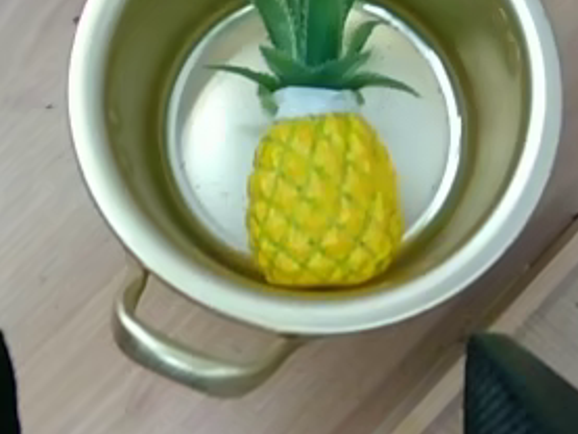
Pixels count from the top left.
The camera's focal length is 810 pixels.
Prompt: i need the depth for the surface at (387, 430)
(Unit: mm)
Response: 303 mm

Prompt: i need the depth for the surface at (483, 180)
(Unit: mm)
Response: 287 mm

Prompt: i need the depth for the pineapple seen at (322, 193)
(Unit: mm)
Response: 277 mm

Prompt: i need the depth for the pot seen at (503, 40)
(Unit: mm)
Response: 284 mm

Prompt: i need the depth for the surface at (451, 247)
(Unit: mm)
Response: 265 mm

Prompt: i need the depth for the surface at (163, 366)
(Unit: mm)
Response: 233 mm

